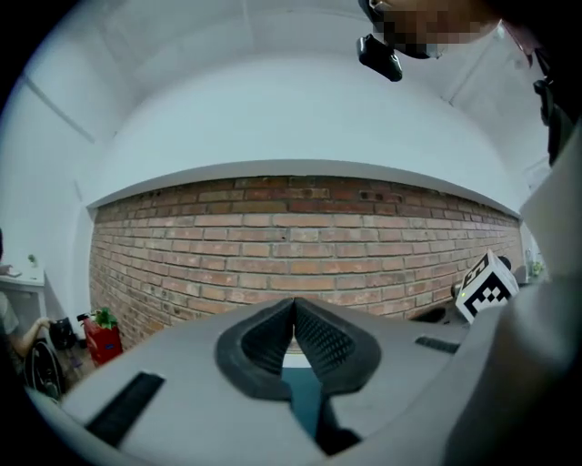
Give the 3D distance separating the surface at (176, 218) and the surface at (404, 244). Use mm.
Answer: 1026 mm.
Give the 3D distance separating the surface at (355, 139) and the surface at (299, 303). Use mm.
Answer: 567 mm.
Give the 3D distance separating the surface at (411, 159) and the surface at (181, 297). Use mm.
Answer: 1117 mm.
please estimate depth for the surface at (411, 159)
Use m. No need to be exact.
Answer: 0.41 m.
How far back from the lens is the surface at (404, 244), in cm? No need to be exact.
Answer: 48 cm.
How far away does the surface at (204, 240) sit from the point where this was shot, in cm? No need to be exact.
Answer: 51 cm.
